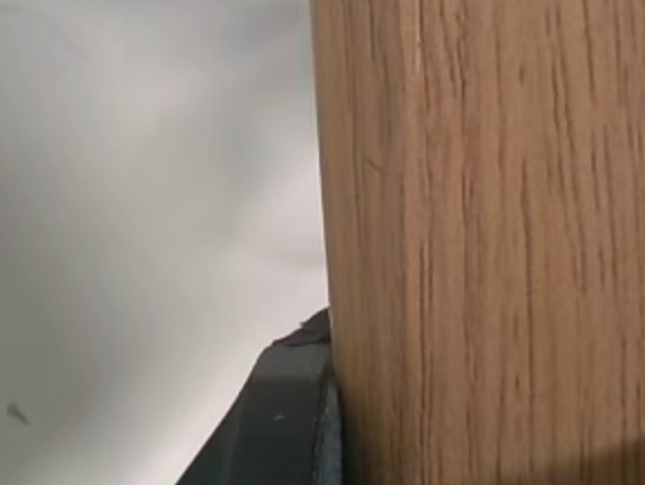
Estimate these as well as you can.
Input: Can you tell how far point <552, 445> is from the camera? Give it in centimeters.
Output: about 7 centimeters
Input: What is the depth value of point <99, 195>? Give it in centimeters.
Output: about 23 centimeters
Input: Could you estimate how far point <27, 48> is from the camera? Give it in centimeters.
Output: about 23 centimeters
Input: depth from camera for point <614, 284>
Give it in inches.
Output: about 3 inches
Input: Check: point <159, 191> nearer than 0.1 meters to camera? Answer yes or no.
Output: no
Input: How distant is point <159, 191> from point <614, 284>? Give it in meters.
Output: about 0.19 meters
